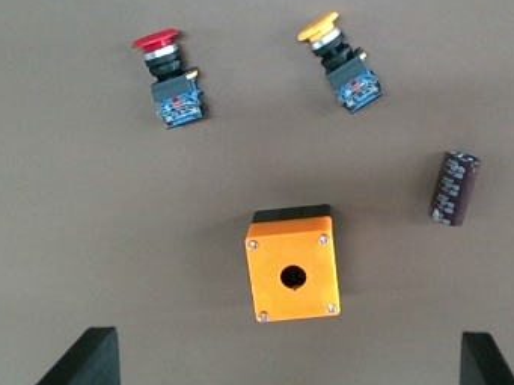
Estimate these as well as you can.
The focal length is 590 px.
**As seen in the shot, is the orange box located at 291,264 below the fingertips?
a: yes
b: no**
b

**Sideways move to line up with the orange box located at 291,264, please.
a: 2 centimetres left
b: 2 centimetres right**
a

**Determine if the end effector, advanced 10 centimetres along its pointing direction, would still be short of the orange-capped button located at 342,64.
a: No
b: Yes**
b

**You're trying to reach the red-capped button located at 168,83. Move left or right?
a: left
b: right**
a

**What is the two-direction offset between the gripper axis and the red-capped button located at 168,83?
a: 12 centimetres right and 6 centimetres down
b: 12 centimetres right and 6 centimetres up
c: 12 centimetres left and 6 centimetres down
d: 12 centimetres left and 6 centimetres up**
d

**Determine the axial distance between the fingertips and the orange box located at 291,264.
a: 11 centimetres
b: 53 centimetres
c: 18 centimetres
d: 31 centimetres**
d

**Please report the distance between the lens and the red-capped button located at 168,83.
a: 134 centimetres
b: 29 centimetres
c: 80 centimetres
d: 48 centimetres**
d

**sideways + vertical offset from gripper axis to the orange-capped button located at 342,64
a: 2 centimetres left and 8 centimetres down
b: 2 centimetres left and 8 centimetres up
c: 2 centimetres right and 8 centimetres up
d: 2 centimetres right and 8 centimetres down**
c

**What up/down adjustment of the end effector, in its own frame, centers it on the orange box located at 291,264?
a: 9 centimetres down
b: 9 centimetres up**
a

